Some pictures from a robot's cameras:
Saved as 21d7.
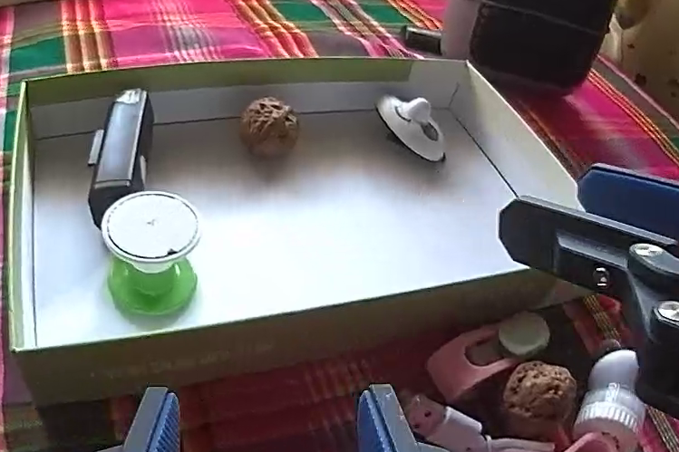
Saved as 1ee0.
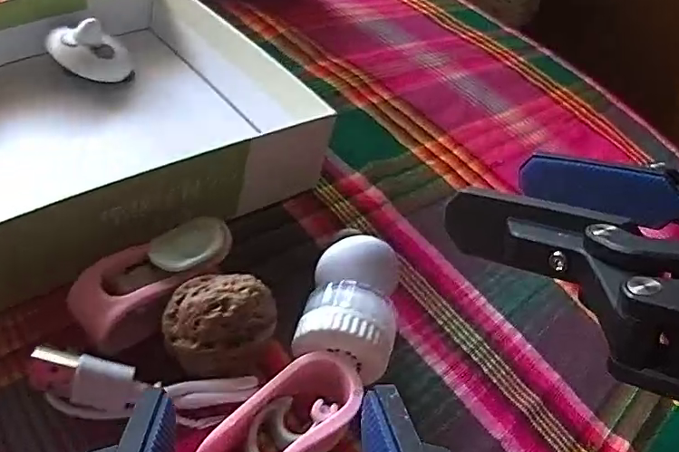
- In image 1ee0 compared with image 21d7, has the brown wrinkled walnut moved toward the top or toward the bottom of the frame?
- toward the bottom
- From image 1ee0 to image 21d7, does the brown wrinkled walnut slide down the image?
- no
